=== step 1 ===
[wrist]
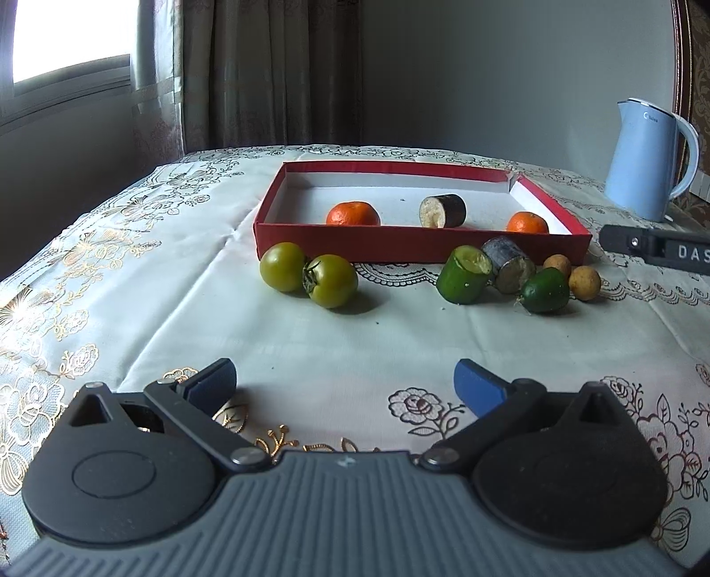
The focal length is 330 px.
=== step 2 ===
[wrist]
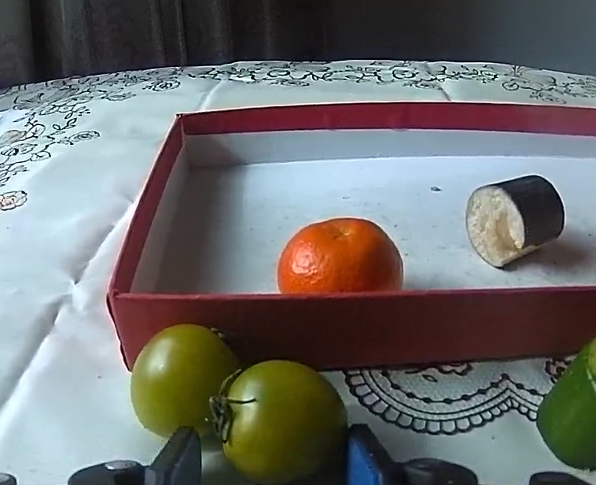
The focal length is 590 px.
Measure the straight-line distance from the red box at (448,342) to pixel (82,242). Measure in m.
0.184 meters.
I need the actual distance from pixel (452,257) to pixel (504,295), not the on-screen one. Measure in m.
0.078 meters.
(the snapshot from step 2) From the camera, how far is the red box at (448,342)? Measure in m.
0.189 meters.
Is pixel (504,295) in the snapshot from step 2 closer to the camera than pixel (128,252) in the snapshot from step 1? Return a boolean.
True
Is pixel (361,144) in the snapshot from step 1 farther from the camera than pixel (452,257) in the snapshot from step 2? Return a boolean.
True
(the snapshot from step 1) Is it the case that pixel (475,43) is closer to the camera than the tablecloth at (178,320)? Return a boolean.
False
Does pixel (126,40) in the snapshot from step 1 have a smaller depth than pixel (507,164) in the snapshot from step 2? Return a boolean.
False
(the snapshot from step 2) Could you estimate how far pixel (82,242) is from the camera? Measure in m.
0.279 meters.
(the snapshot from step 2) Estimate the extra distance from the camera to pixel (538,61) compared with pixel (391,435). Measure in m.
0.928 meters.
